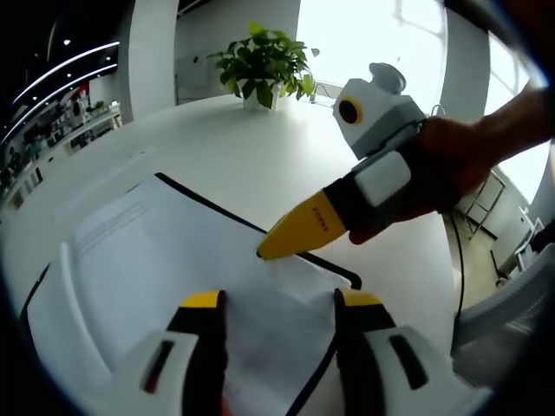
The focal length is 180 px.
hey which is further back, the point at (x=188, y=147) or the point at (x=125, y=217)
The point at (x=188, y=147) is farther.
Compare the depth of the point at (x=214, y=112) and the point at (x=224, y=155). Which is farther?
The point at (x=214, y=112), I'd say.
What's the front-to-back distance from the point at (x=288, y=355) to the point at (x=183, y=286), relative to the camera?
Around 0.031 m deeper.
